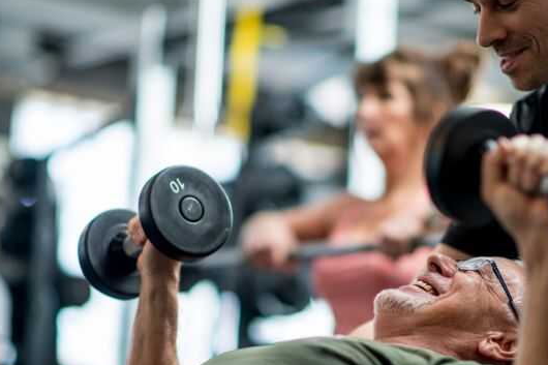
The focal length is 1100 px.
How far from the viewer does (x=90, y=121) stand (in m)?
8.20

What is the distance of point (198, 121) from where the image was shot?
4.32 meters

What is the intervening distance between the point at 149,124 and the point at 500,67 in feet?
9.15

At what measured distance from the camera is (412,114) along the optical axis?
2.96 metres

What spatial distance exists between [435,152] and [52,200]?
11.8ft

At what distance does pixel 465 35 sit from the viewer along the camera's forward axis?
7.09 metres

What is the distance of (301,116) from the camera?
443cm

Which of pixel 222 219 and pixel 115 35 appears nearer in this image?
pixel 222 219

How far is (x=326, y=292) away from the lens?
2.94 m

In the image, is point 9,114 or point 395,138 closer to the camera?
point 395,138

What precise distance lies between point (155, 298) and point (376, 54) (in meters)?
1.89

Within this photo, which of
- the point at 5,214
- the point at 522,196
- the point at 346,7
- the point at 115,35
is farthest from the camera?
the point at 115,35

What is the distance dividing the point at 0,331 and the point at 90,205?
1.71 metres

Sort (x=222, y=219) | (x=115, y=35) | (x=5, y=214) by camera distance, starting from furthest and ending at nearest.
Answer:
(x=115, y=35)
(x=5, y=214)
(x=222, y=219)

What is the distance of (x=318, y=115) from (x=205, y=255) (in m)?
2.84

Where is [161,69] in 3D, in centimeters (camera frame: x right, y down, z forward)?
(-51, -52, 505)

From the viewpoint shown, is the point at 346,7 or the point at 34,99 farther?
the point at 34,99

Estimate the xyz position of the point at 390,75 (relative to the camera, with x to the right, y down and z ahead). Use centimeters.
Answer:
(32, -29, 297)

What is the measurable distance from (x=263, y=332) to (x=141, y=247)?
2.49 meters

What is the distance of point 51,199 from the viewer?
15.3 feet

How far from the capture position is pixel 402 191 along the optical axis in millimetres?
2990

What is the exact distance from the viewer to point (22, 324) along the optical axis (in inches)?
184

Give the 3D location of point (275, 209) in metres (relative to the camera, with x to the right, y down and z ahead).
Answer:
(0.01, 0.11, 4.41)
